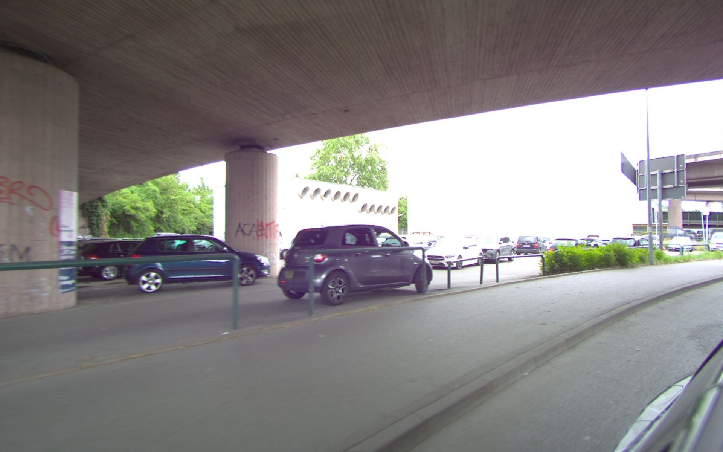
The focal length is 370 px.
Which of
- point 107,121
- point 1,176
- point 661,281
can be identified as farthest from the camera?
point 107,121

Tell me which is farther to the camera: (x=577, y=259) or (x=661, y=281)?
(x=577, y=259)

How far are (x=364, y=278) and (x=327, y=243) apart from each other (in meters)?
1.01

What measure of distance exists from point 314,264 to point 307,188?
96.2ft

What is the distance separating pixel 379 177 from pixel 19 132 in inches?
2158

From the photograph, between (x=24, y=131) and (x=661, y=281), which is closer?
(x=24, y=131)

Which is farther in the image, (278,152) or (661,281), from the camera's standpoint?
(278,152)

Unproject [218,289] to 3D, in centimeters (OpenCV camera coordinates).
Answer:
(-361, 171, 978)

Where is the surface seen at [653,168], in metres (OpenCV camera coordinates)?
(14.84, -2.58, 18.70)

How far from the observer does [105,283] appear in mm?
12980

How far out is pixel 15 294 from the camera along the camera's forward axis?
266 inches

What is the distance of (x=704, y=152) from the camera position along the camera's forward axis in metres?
57.7

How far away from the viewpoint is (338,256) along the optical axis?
703 cm

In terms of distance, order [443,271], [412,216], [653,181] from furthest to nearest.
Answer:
[412,216], [653,181], [443,271]

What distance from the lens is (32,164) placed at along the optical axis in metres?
6.96

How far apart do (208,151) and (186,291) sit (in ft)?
23.3

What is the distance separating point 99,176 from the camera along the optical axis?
18361 mm

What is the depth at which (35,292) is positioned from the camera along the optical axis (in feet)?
22.9

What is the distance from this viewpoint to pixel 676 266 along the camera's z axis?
1431 centimetres

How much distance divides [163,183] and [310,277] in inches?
1938

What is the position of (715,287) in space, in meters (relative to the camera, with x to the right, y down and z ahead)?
(9.32, 1.66, 9.71)

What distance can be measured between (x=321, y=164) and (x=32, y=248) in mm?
54070

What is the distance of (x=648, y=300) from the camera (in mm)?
7365
